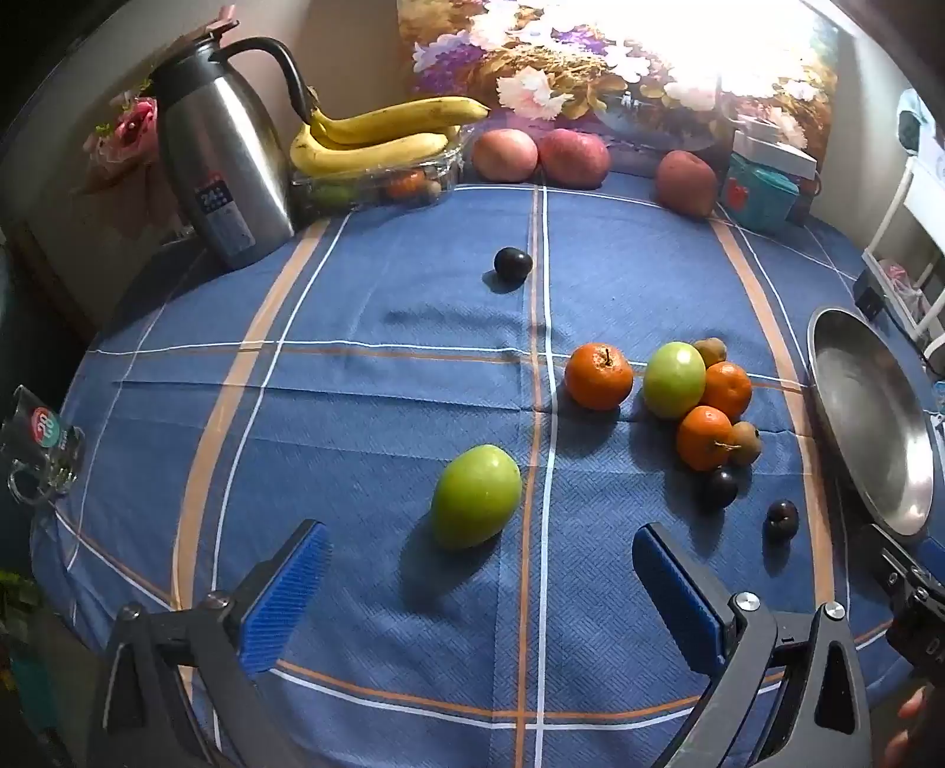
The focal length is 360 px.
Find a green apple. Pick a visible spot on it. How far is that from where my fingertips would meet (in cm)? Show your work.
Where the fingertips would meet: at (477, 510), depth ≈ 13.1 cm
Green apple: at (477, 494), depth ≈ 15.8 cm
Ahead = object depth - fingertip depth = 15.8 - 13.1 = 2.7 cm
Right of the fingertips ≈ 0.0 cm
Down from the fingertips ≈ 0.0 cm
Distance = √(ahead² + right² + down²) = √(2.7² + 0.0² + 0.0²) = 2.7 cm
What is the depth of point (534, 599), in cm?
16.3
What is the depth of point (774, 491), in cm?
17.5
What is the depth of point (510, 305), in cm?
25.0
